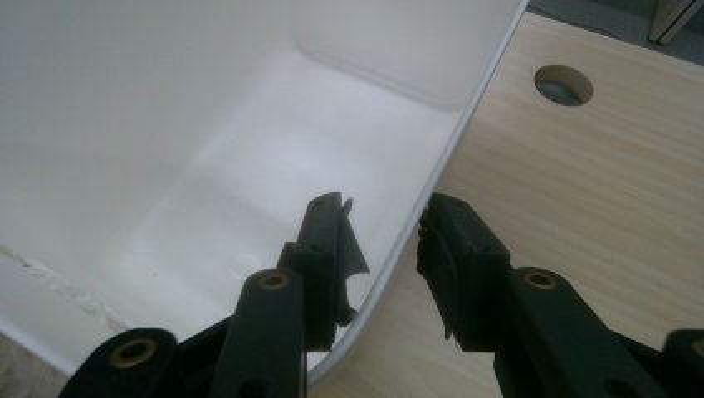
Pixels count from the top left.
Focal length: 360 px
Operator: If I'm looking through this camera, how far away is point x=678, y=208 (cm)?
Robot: 25.3 cm.
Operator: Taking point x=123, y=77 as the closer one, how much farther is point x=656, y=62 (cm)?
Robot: 10.0 cm.
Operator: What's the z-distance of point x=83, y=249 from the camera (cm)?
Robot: 22.2 cm.
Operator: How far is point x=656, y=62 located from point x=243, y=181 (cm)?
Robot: 37.3 cm.
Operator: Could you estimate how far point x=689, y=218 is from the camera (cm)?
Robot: 24.9 cm.
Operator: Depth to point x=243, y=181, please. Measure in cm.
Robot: 25.5 cm.
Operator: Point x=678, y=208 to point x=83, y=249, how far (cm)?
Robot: 39.8 cm.
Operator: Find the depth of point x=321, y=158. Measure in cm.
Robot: 26.8 cm.
